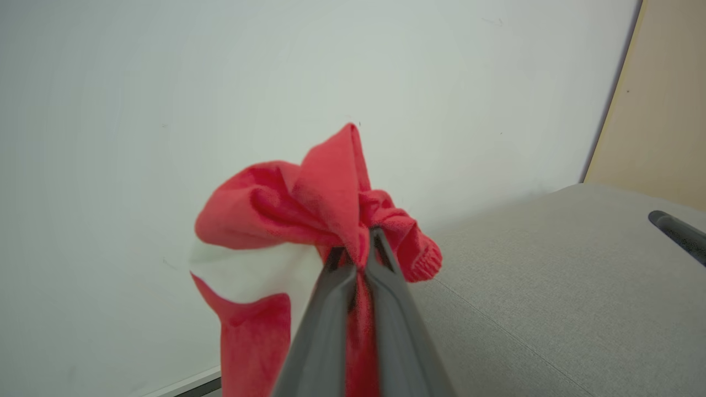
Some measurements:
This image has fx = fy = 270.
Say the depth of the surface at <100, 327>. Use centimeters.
46.0 cm
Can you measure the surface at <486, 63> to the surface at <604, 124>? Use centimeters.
108.1 cm
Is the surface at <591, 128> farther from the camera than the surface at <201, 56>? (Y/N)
Y
